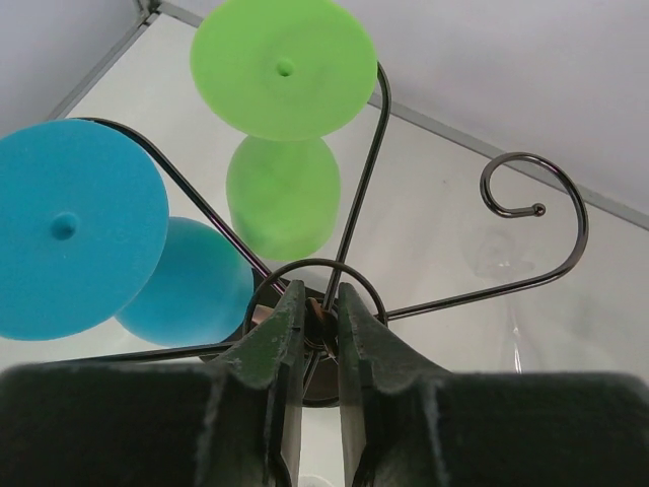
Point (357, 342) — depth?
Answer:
8.9 centimeters
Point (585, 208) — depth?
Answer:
56.7 centimeters
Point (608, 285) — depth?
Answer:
52.9 centimeters
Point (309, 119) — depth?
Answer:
16.3 centimeters
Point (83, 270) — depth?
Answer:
12.8 centimeters
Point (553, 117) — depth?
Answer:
51.2 centimeters
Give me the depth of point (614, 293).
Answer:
52.6 centimeters
